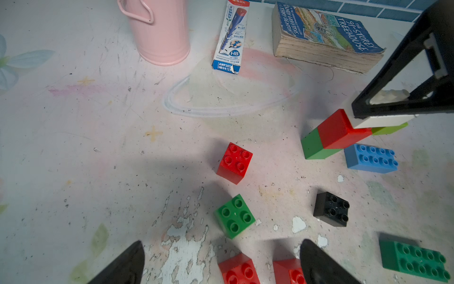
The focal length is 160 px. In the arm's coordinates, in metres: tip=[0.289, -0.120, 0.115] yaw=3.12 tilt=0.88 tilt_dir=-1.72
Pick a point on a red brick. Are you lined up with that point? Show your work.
Red brick: pixel (341, 130)
Going straight down, the gripper lands at: (208, 232)
Offset right in the picture ≈ 0.146 m
Offset up in the picture ≈ 0.102 m
Picture right, in the arm's axes = (cos(yaw), sin(yaw)) = (cos(3.12), sin(3.12)) = (-1.000, 0.022)
Picture up, in the arm's axes = (-sin(yaw), cos(yaw)) = (-0.022, -1.000)
Move = offset right × picture right + offset up × picture up = 0.146 × (-1.000, 0.022) + 0.102 × (-0.022, -1.000) = (-0.148, -0.099) m
New position = tip + move = (0.289, -0.120) + (-0.148, -0.099) = (0.141, -0.219) m
Distance to move = √((-0.148)² + (-0.099)²) = 0.178 m
Lined up (within 0.02 m)? 0.178 ≥ 0.02, so no
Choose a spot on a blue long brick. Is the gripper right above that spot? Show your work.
Blue long brick: pixel (371, 158)
Going straight down, the gripper lands at: (208, 232)
Offset right in the picture ≈ 0.236 m
Offset up in the picture ≈ 0.091 m
Picture right, in the arm's axes = (cos(yaw), sin(yaw)) = (cos(3.12), sin(3.12)) = (-1.000, 0.022)
Picture up, in the arm's axes = (-sin(yaw), cos(yaw)) = (-0.022, -1.000)
Move = offset right × picture right + offset up × picture up = 0.236 × (-1.000, 0.022) + 0.091 × (-0.022, -1.000) = (-0.238, -0.086) m
New position = tip + move = (0.289, -0.120) + (-0.238, -0.086) = (0.051, -0.206) m
Distance to move = √((-0.238)² + (-0.086)²) = 0.253 m
Lined up (within 0.02 m)? 0.253 ≥ 0.02, so no
